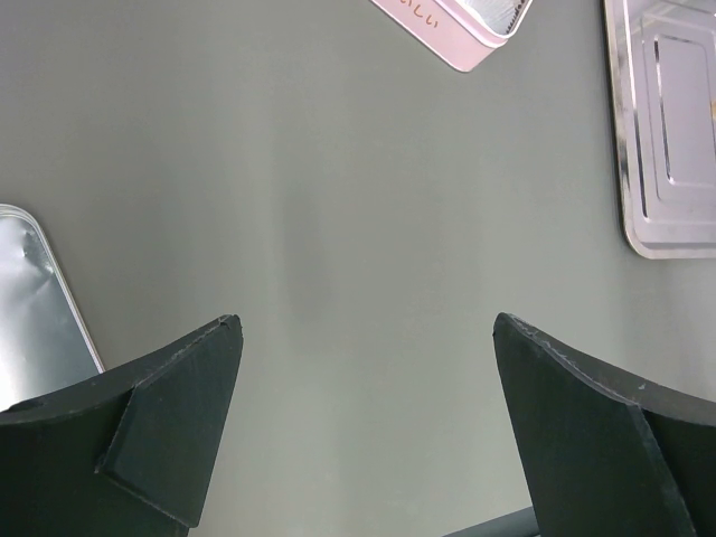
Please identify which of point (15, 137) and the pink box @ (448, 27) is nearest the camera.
point (15, 137)
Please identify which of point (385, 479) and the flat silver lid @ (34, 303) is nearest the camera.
the flat silver lid @ (34, 303)
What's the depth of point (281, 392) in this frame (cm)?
32.3 cm
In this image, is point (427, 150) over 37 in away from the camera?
no
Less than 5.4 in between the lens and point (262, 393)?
no
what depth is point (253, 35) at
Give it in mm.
336 mm
